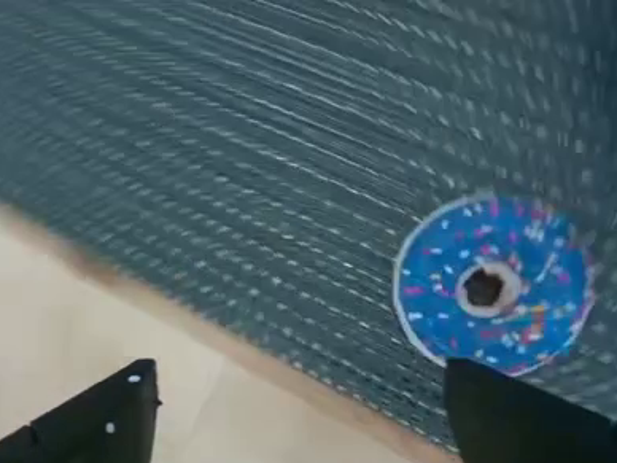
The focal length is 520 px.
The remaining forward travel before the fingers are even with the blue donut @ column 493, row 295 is 3.5 cm.
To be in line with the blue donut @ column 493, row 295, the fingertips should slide 5.5 cm to the right.
